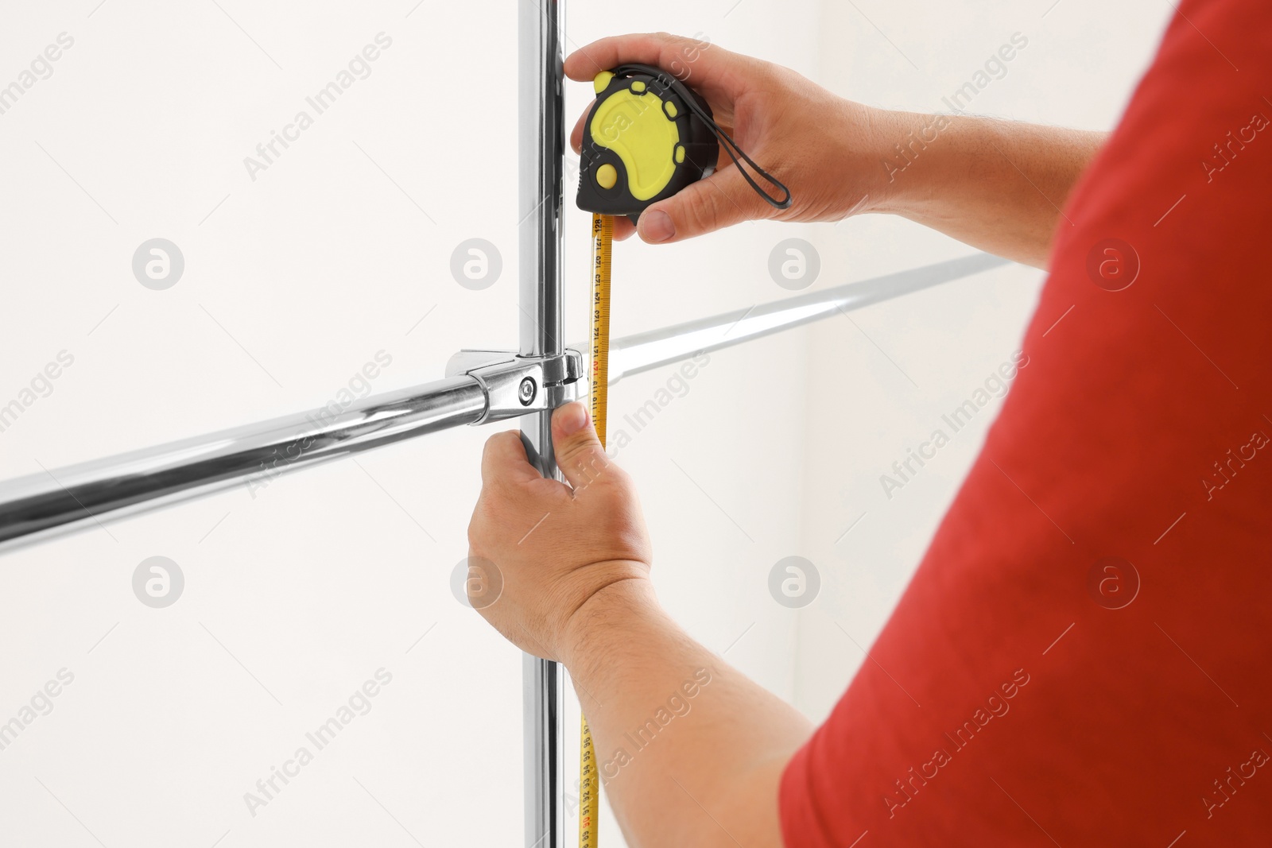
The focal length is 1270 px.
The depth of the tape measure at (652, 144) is 24.5 in.
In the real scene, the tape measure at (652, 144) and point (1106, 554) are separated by 13.0 in, point to point.
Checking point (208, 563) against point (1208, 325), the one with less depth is point (1208, 325).
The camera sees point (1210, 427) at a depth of 14.5 in.
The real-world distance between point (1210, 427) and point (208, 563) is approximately 25.9 in.
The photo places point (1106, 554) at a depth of 14.8 in.
